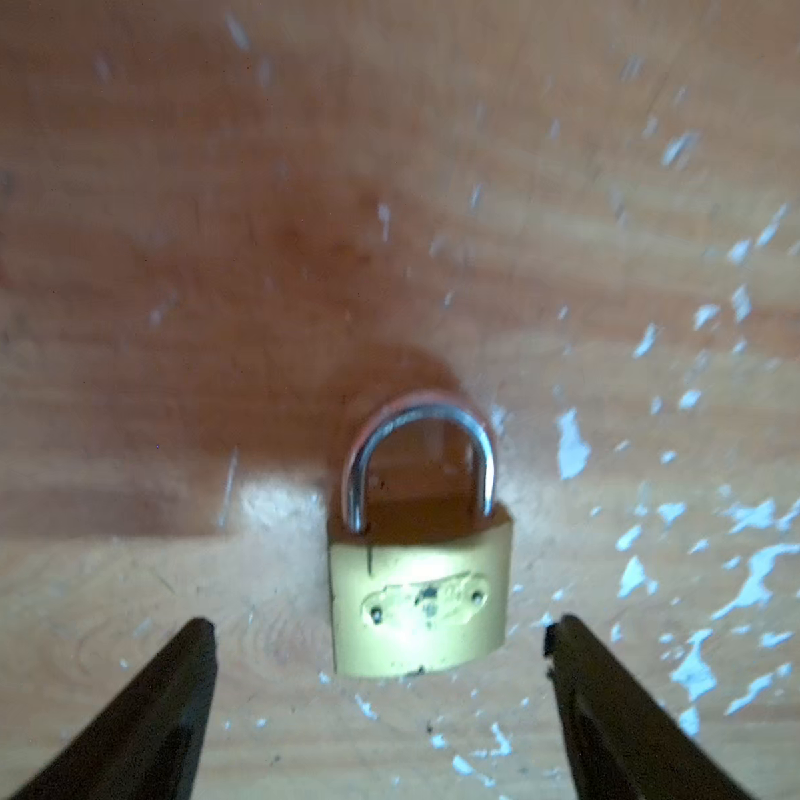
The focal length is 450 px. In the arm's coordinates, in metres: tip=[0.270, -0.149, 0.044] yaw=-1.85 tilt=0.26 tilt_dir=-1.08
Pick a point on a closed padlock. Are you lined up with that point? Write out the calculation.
Closed padlock: at (418, 609)
Where the gripper would land: (362, 585)
Offset right in the picture ≈ 0.014 m
Offset up in the picture ≈ -0.008 m
Picture right, in the arm's axes = (cos(yaw), sin(yaw)) = (cos(-1.85), sin(-1.85)) = (-0.276, -0.961)
Picture up, in the arm's axes = (-sin(yaw), cos(yaw)) = (0.961, -0.276)
Move = offset right * picture right + offset up * picture up = 0.014 * (-0.276, -0.961) + (-0.008) * (0.961, -0.276) = (-0.012, -0.011) m
Target = tip + move = (0.270, -0.149) + (-0.012, -0.011) = (0.258, -0.160) m
Distance to move = sqrt((-0.012)^2 + (-0.011)^2) = 0.016 m
Lined up (within 0.02 m)? 0.016 < 0.02, so yes
